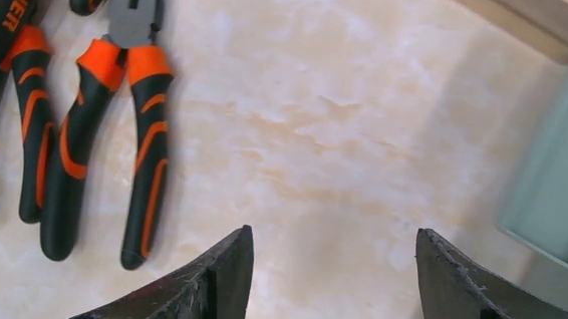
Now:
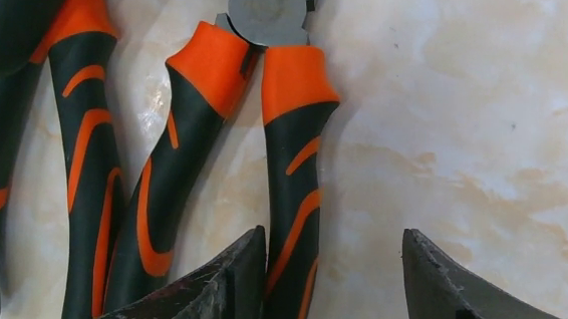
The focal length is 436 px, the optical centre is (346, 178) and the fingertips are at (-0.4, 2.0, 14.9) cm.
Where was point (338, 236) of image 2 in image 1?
[183, 153]
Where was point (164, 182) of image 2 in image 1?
[76, 124]
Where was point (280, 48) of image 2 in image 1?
[135, 48]
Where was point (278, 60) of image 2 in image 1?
[134, 54]
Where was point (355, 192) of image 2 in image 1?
[191, 127]
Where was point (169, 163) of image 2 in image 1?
[78, 113]
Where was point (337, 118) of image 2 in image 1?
[179, 87]
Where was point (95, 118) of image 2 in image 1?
[37, 94]
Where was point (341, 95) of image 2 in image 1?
[178, 73]
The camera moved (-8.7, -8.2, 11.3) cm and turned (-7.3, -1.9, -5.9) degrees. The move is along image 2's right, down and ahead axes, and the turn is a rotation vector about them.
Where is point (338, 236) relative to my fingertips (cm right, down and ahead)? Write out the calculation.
Match in image 1: (183, 153)
Lens distortion: small
Without the rotation = (183, 153) rotated by (7.3, 1.9, 5.9) degrees = (203, 81)
Disparity in y = 81 - 236 = -155 px
Pixels from centre = 81 - 178 = -97 px
Depth = (focal length * move down - pixels from centre * move ahead) / disparity = (436 * (-8.2) - (-97) * 11.3) / (-155) = (-3575.2 - (-1096.1)) / (-155) = -2479.1 / (-155) = 16.0 cm
Right of the camera = (x - centre x) * depth / focal length = (338 - 346) * 16.0 / 436 = -0.3 cm
Down from the camera = (y - centre y) * depth / focal length = (236 - 178) * 16.0 / 436 = 2.1 cm
Offset = (right, down, depth) - fingertips = (-0.3, 2.1, 16.0) - (-0.4, 2.0, 14.9) = (0.1, 0.1, 1.1) cm
Between the fingers? maybe
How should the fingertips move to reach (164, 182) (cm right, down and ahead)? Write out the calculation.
Match in image 1: (76, 124)
Lens distortion: small
Without the rotation = (76, 124) rotated by (7.3, 1.9, 5.9) degrees = (98, 41)
Disparity in y = 41 - 182 = -141 px
Pixels from centre = 41 - 178 = -137 px
Depth = (focal length * move down - pixels from centre * move ahead) / disparity = (436 * (-8.2) - (-137) * 11.3) / (-141) = (-3575.2 - (-1548.1)) / (-141) = -2027.1 / (-141) = 14.4 cm
Right of the camera = (x - centre x) * depth / focal length = (164 - 346) * 14.4 / 436 = -6.0 cm
Down from the camera = (y - centre y) * depth / focal length = (182 - 178) * 14.4 / 436 = 0.1 cm
Offset = (right, down, depth) - fingertips = (-6.0, 0.1, 14.4) - (-0.4, 2.0, 14.9) = (-5.6, -1.9, -0.5) cm
Between the fingers? no
